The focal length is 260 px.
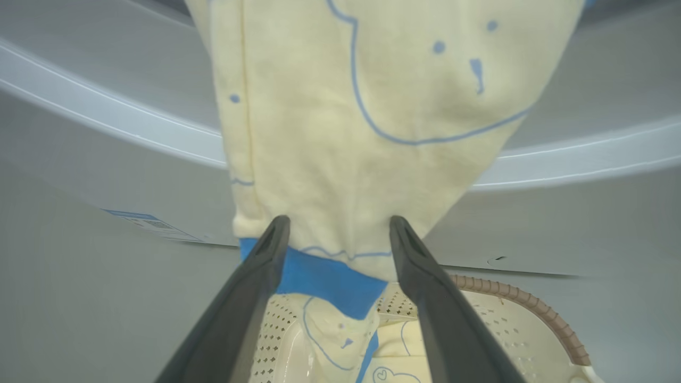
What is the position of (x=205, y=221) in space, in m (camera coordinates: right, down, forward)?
(-0.148, 0.041, 0.283)

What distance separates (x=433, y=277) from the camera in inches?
2.80

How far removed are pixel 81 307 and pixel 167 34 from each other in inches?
17.21

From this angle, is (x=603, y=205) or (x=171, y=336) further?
(x=171, y=336)

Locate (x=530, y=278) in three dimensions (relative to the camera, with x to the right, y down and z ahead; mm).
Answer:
(262, 130, 348)

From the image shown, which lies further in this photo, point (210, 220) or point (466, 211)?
point (210, 220)

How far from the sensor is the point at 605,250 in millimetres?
241

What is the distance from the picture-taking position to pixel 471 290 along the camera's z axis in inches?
8.44

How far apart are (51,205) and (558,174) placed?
63.2 cm

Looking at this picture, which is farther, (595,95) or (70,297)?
(70,297)

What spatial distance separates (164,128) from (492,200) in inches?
8.16

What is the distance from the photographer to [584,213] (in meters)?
0.169

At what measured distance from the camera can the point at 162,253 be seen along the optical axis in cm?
37.0

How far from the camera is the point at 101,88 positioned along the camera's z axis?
0.134 meters

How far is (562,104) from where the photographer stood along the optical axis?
0.384ft

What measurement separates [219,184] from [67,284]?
369 millimetres

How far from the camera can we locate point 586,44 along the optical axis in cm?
9.3

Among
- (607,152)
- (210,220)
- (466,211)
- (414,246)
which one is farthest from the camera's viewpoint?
(210,220)

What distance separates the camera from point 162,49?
0.113 meters

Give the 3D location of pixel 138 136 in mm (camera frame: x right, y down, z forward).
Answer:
(-117, -28, 146)

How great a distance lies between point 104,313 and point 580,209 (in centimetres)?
53.6

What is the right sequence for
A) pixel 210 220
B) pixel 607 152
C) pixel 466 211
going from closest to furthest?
pixel 607 152 < pixel 466 211 < pixel 210 220

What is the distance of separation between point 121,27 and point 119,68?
2.6cm
